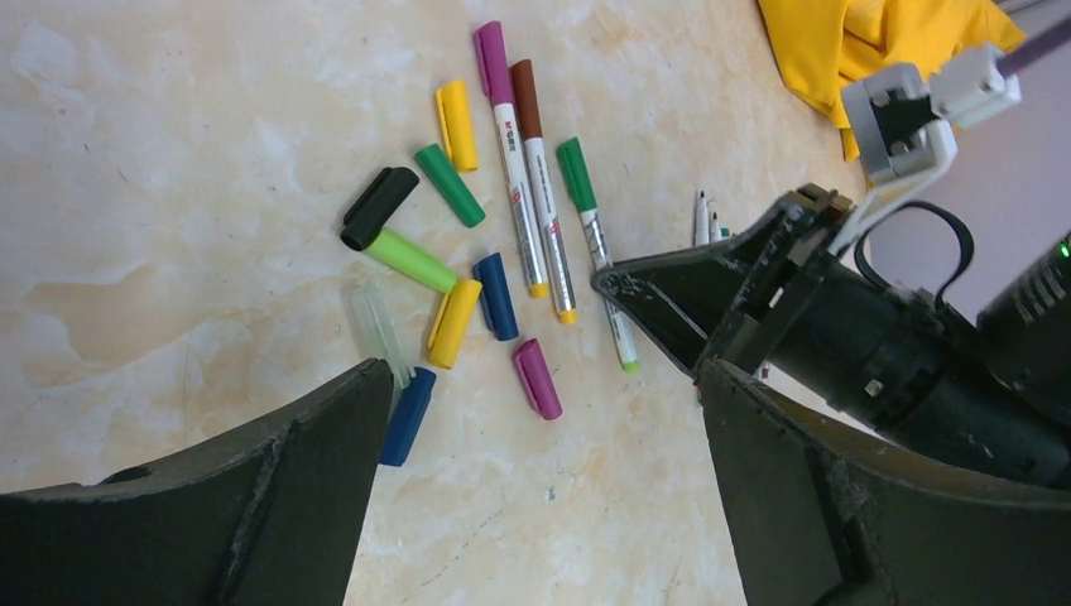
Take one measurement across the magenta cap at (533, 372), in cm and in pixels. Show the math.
True size ≈ 4.2 cm
Edge pixels: (523, 343), (550, 419)
Size in the image = √((550 − 523)² + (419 − 343)²) = 81 px
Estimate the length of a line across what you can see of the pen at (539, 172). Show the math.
True size ≈ 14.0 cm
Edge pixels: (519, 62), (567, 323)
Size in the image = √((567 − 519)² + (323 − 62)²) = 265 px
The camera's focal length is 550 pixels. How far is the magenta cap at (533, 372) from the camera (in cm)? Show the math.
Distance = focal length × true size / size in the image = 550 × 4.2 / 81 = 28.5 cm
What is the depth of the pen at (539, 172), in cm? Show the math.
Distance = focal length × true size / size in the image = 550 × 14.0 / 265 = 29.1 cm
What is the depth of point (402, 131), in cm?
24.2
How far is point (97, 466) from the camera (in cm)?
16.0
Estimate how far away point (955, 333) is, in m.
0.22
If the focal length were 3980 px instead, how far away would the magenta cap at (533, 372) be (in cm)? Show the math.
Distance = focal length × true size / size in the image = 3980 × 4.2 / 81 = 206.4 cm
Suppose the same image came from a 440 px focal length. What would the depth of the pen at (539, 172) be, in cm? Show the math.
Distance = focal length × true size / size in the image = 440 × 14.0 / 265 = 23.2 cm
